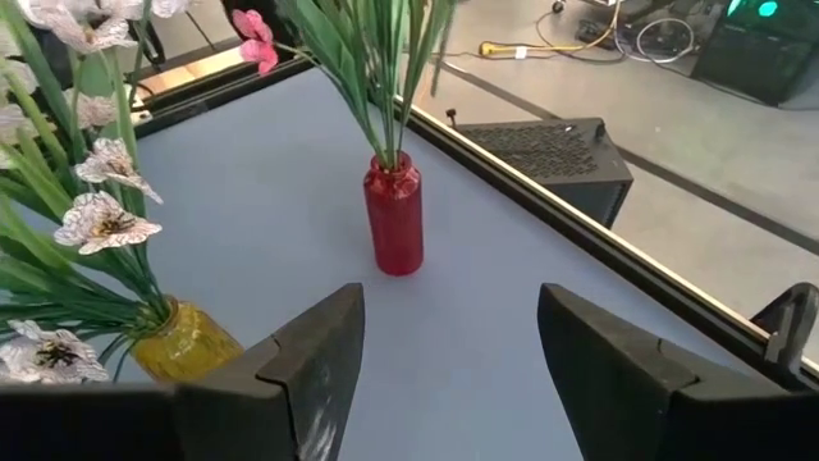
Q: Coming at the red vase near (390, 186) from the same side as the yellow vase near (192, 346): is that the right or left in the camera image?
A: left
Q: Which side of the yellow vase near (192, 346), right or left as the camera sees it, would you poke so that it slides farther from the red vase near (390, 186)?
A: right
